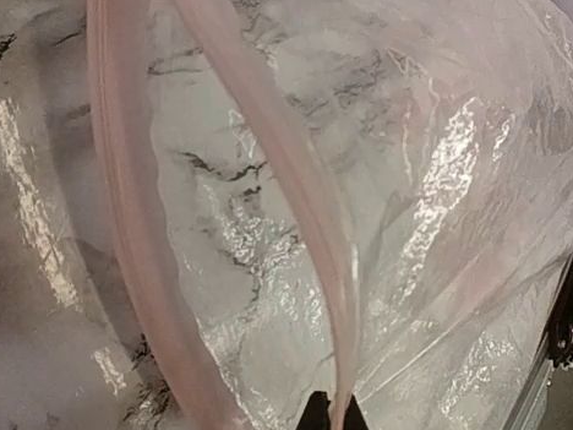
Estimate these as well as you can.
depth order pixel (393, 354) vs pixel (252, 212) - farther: pixel (393, 354)
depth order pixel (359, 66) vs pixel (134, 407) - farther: pixel (359, 66)
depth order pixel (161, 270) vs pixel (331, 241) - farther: pixel (331, 241)
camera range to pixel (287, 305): 0.140 meters
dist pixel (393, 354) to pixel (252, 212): 0.102 meters
